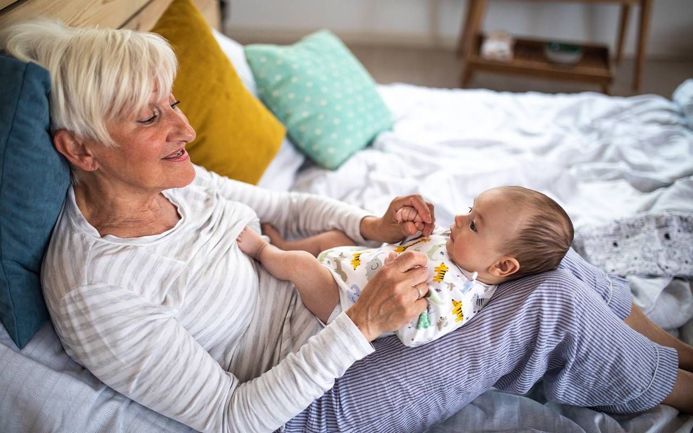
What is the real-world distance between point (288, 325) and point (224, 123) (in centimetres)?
69

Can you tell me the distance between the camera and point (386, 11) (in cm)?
392

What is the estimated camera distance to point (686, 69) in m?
3.69

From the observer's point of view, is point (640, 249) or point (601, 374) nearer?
point (601, 374)

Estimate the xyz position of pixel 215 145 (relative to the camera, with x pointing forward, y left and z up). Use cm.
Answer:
(157, 38, 21)

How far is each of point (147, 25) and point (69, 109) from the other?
38.1 inches

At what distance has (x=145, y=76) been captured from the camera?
0.98 meters

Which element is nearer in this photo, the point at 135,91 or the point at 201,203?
the point at 135,91

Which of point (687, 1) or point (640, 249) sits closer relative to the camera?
point (640, 249)

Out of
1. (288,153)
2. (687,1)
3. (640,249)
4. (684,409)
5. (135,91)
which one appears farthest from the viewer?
(687,1)

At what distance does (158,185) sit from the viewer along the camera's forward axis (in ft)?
3.50

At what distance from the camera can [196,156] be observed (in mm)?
1552

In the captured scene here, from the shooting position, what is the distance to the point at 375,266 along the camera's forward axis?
3.93ft

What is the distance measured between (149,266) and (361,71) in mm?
1393

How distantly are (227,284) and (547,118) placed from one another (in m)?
1.57

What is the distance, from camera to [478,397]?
48.6 inches

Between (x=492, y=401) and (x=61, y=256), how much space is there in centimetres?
94

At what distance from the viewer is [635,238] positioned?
4.89 ft

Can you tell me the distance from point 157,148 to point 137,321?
329 mm

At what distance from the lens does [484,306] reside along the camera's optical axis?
3.76ft

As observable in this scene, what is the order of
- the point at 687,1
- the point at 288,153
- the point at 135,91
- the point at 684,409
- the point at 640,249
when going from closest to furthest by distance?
the point at 135,91, the point at 684,409, the point at 640,249, the point at 288,153, the point at 687,1

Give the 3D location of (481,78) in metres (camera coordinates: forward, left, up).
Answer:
(3.70, -0.93, 0.95)

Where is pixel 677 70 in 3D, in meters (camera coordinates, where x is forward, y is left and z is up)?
(3.66, -2.25, 0.99)
